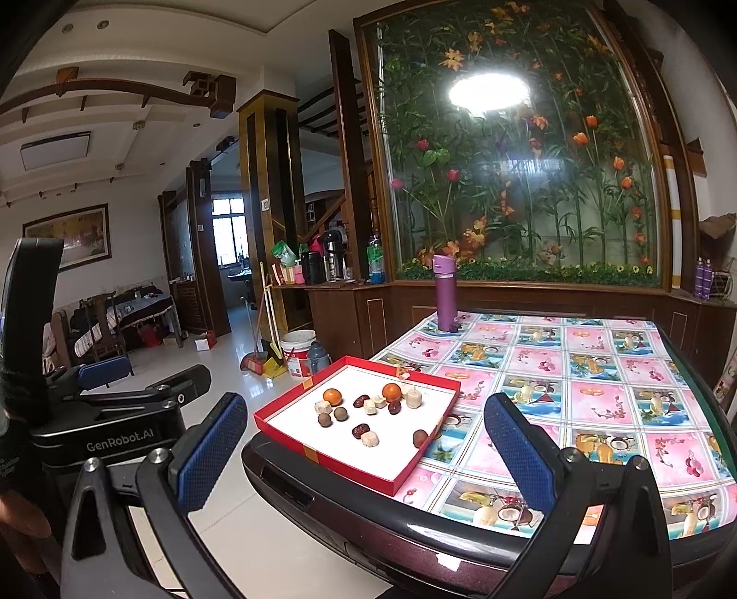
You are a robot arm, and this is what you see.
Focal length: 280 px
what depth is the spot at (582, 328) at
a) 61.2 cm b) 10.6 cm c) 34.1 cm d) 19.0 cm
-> a
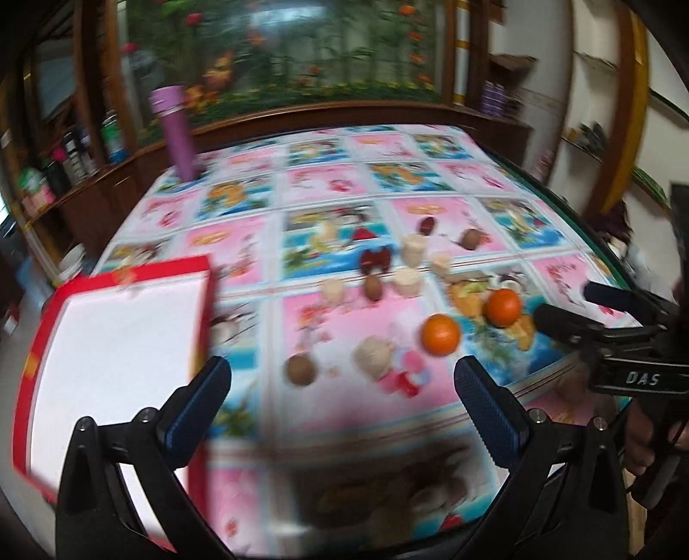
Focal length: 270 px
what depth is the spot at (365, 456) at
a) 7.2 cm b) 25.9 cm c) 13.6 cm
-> c
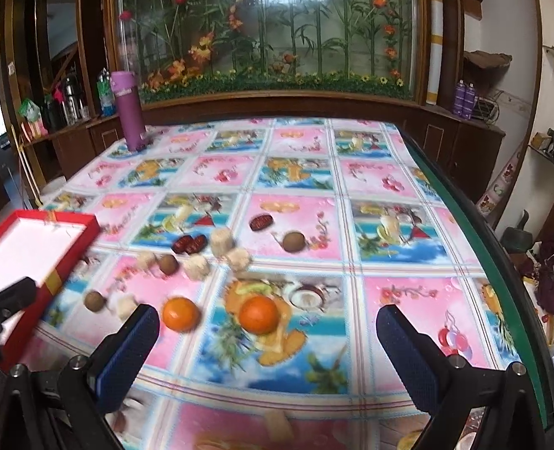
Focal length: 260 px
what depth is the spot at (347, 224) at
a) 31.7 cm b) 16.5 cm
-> a
